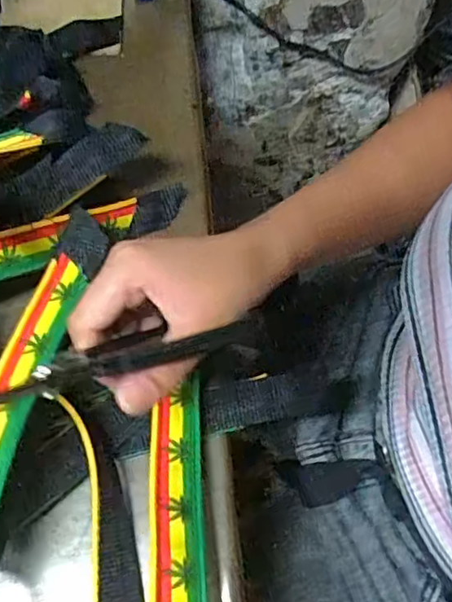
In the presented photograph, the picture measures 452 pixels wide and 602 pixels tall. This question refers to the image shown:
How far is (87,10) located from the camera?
451 millimetres

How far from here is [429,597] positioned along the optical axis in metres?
0.42

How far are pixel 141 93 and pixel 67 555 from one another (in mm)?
300

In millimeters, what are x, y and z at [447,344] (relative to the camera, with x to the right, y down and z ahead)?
(99, 19, 266)

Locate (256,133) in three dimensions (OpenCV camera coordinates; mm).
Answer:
(34, -183, 643)

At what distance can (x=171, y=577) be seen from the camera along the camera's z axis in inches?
10.52

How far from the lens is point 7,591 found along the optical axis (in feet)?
1.02

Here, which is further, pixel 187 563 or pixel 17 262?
pixel 17 262

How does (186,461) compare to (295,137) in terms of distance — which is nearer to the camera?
(186,461)

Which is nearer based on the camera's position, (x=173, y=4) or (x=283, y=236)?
(x=283, y=236)

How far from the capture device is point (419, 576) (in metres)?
0.42

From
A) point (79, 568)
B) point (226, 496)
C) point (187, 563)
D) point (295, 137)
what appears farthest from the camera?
point (295, 137)

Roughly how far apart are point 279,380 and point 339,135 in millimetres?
397

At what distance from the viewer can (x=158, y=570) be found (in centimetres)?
26.8

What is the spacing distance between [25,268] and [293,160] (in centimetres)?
42.4

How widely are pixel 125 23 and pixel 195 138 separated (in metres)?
0.11

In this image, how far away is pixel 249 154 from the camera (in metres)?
0.68

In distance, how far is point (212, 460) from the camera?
0.34 m

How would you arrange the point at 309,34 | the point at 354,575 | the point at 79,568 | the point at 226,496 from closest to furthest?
the point at 79,568
the point at 226,496
the point at 354,575
the point at 309,34

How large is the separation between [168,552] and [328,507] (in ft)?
0.68

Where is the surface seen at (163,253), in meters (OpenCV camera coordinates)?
(-0.031, -0.023, 0.294)

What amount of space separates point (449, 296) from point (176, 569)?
17.3 centimetres

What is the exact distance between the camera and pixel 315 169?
2.316 feet
